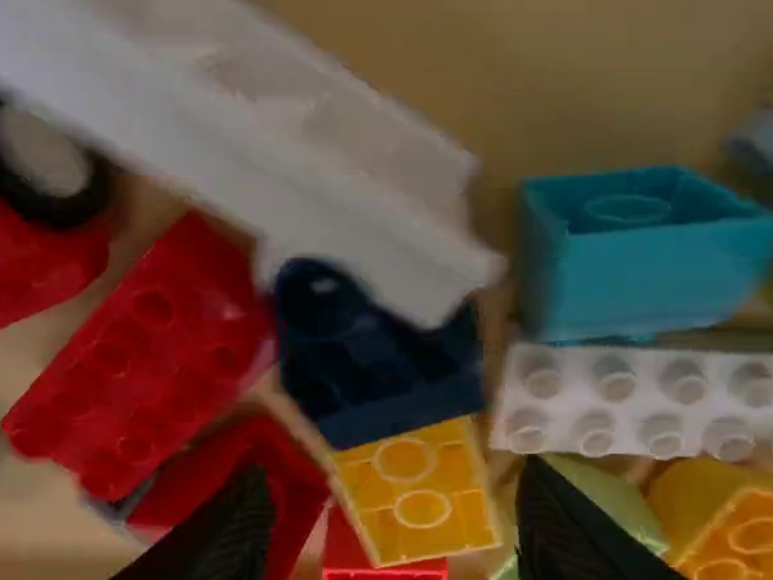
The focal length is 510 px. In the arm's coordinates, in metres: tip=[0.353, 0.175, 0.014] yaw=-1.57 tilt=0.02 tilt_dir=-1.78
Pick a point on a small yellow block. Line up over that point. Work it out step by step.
Small yellow block: at (411, 487)
Going straight down, the gripper lands at: (392, 442)
Error right in the picture ≈ 0.004 m
Error up in the picture ≈ -0.014 m
Picture right, in the arm's axes = (cos(yaw), sin(yaw)) = (cos(-1.57), sin(-1.57)) = (0.001, -1.000)
Picture up, in the arm's axes = (-sin(yaw), cos(yaw)) = (1.000, 0.001)
Move = error right * picture right + error up * picture up = 0.004 * (0.001, -1.000) + (-0.014) * (1.000, 0.001) = (-0.014, -0.004) m
Target = tip + move = (0.353, 0.175) + (-0.014, -0.004) = (0.339, 0.171) m
Distance to move = sqrt((-0.014)^2 + (-0.004)^2) = 0.015 m
Already lined up (within 0.02 m)? 0.015 < 0.02, so yes
